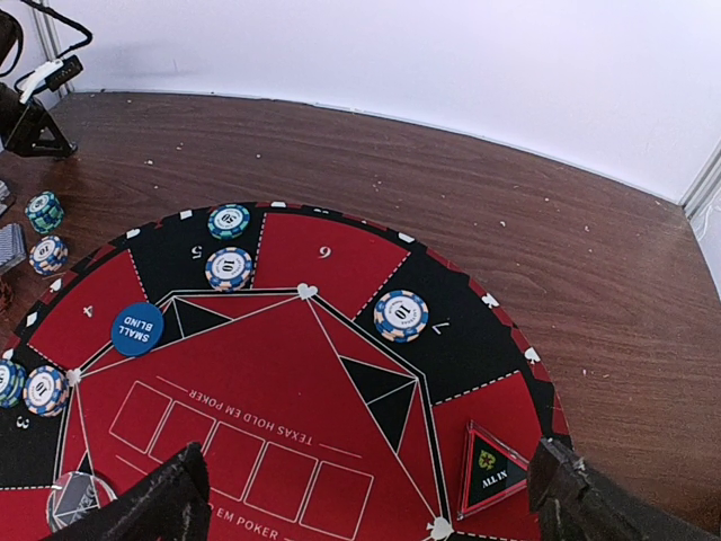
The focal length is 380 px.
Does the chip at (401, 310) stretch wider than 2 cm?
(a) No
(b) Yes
b
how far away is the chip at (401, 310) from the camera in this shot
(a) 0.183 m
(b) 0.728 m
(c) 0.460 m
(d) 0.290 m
d
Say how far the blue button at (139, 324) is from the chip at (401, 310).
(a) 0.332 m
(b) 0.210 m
b
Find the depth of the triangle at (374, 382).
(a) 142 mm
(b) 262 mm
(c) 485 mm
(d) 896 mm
b
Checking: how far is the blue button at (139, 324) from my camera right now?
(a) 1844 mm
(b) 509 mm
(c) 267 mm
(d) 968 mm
c
